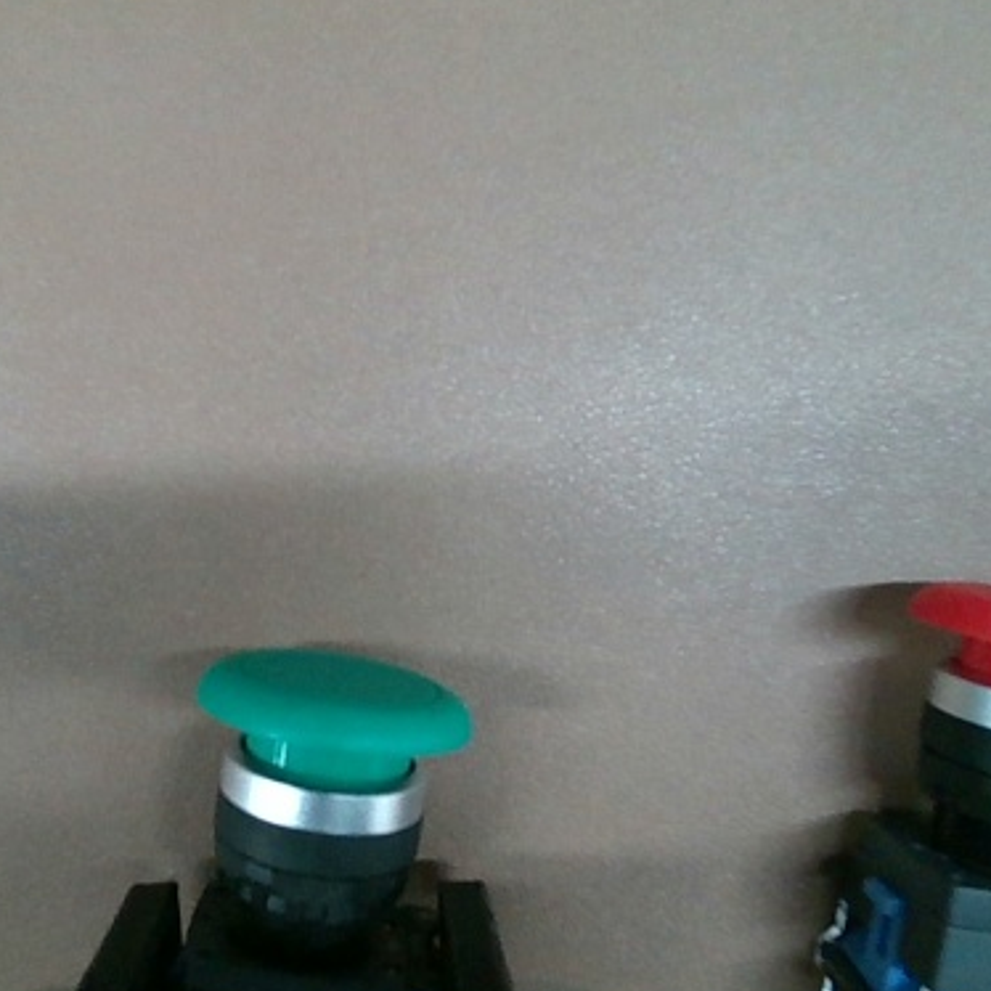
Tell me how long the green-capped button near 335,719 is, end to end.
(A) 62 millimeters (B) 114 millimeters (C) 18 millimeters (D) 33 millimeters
(D) 33 millimeters

